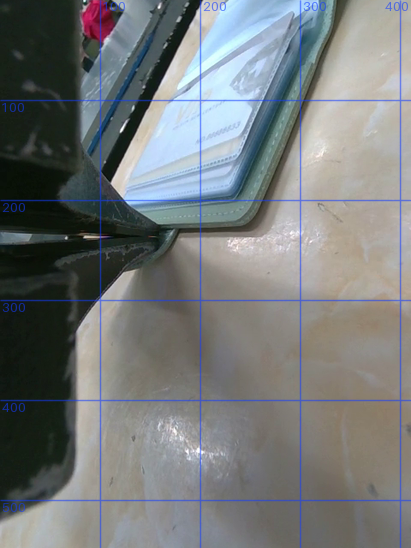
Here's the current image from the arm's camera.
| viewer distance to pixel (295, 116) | 11.1cm |
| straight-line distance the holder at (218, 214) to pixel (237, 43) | 9.5cm |
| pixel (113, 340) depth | 14.2cm |
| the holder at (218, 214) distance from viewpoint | 11.6cm |
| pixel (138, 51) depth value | 38.0cm |
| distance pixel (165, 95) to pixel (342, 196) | 19.9cm |
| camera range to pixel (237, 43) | 15.9cm |
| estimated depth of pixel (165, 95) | 24.3cm |
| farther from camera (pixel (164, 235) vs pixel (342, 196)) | Pixel (164, 235) |
